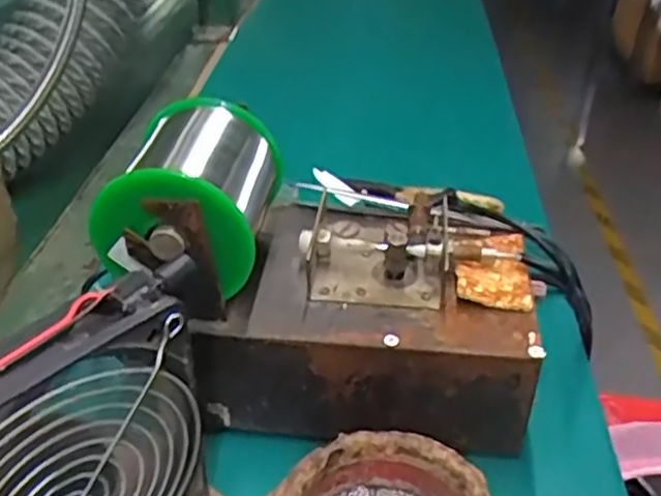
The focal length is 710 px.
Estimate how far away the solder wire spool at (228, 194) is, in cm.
33.1
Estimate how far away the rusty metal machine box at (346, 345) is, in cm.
36.8
